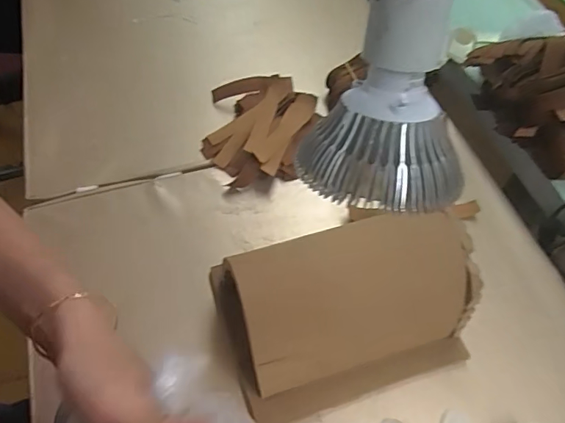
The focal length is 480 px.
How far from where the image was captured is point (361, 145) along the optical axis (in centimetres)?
23.1

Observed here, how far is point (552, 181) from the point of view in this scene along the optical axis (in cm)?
52.5

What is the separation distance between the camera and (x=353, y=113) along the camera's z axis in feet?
0.768

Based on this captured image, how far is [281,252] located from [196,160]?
207 mm

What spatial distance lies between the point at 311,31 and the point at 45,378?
562 millimetres

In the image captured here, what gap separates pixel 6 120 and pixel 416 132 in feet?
4.659

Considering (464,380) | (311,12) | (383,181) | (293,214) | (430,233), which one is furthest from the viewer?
(311,12)

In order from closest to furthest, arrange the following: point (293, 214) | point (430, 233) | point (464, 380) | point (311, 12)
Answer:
1. point (430, 233)
2. point (464, 380)
3. point (293, 214)
4. point (311, 12)

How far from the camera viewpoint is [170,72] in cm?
63.7

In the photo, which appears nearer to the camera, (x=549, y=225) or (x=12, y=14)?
(x=549, y=225)

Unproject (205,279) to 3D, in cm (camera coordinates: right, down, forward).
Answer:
(-7.9, 6.9, 48.7)

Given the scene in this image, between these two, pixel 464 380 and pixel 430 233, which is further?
pixel 464 380

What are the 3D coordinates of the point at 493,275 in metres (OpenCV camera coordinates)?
(0.217, 0.066, 0.495)

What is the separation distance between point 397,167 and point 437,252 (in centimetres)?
19.5

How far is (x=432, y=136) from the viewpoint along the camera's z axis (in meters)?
0.231

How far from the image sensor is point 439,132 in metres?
0.235

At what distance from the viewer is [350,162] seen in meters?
0.234

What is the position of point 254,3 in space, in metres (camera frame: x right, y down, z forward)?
(-0.042, -0.315, 0.707)

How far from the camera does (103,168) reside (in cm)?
56.1

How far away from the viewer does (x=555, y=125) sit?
1.674 feet

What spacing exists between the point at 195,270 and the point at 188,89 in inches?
10.32

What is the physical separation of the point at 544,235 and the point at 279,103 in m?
0.333

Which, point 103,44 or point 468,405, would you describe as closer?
point 468,405
